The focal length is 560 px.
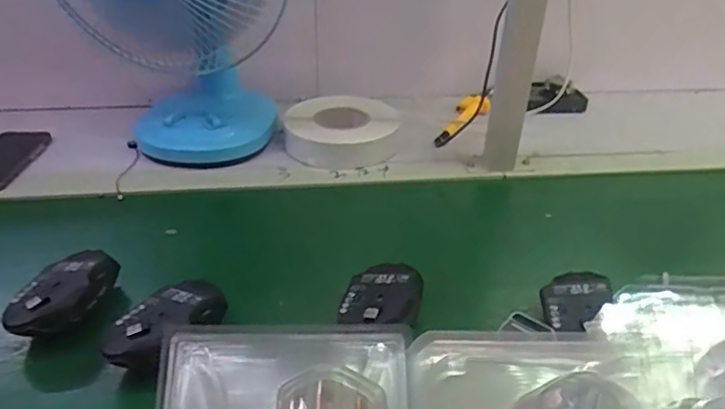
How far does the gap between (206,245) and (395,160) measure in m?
0.296

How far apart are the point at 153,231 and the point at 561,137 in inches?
24.77

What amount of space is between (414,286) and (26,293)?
0.374 metres

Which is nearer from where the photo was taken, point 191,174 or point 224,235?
point 224,235

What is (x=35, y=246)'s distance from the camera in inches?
26.22

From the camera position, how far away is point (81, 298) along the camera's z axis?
532mm

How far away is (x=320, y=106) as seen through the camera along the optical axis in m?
0.870

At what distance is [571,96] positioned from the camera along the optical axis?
99.1cm

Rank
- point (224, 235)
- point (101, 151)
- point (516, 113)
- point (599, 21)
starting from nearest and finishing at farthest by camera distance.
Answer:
point (224, 235) < point (516, 113) < point (101, 151) < point (599, 21)

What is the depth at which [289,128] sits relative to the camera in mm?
838

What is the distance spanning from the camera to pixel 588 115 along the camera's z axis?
0.968 metres

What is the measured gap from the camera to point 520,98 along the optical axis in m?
0.756

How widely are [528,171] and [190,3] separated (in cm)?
50.7

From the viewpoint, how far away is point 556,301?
54.7 centimetres

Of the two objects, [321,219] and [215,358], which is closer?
[215,358]

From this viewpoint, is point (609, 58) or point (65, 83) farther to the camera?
point (609, 58)

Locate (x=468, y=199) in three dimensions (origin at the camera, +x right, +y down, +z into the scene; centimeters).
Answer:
(14.3, -0.6, 75.7)

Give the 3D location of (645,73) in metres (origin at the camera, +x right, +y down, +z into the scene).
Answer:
(0.531, -0.245, 1.052)

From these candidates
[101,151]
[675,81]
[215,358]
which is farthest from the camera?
[675,81]

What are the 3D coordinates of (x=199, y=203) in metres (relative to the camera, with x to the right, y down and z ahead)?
(-0.210, -0.001, 0.722)

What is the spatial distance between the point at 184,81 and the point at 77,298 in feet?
1.355

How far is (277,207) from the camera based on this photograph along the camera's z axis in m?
0.723

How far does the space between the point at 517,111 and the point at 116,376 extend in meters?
0.578
